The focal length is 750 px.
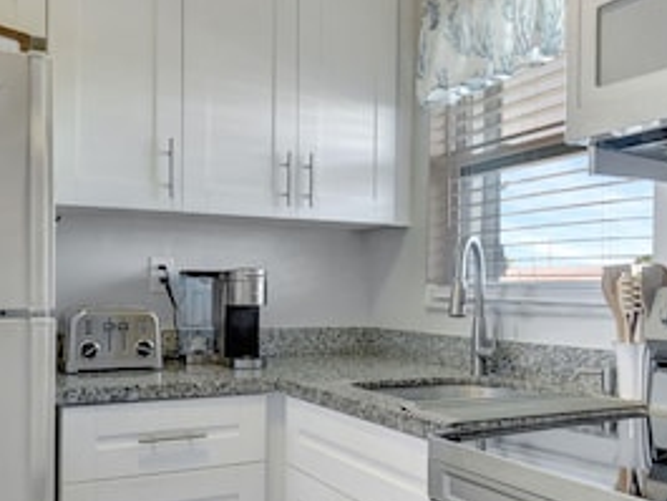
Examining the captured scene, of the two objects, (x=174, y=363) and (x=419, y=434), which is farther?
(x=174, y=363)

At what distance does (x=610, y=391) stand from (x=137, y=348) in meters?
1.30

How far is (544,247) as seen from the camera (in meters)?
2.14

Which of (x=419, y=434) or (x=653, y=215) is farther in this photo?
(x=653, y=215)

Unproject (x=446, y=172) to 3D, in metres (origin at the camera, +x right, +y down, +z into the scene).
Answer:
(0.38, -0.25, 2.53)

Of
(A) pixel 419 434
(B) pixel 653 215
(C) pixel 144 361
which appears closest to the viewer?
(A) pixel 419 434

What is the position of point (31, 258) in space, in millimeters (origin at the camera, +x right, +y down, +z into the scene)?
(-628, 20, 1559)

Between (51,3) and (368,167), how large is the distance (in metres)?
1.08

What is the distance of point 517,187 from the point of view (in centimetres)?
227

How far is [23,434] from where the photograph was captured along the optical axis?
1.53 meters

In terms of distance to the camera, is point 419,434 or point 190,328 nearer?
point 419,434

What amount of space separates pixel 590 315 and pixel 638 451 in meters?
0.77

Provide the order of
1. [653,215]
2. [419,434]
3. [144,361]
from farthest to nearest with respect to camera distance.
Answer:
[144,361] > [653,215] > [419,434]

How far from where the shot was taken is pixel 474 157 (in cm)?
240

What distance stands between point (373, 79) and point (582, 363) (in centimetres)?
125

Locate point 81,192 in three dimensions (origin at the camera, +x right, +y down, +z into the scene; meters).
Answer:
(-0.72, -0.16, 2.15)

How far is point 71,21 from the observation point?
85.0 inches

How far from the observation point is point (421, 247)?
2.61 meters

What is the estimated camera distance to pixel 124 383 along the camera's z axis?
1.88m

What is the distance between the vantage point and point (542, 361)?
1993mm

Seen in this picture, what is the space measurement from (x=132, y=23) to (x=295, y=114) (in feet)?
1.84

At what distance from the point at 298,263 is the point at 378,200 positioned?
0.40 m

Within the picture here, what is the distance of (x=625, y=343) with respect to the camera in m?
1.58
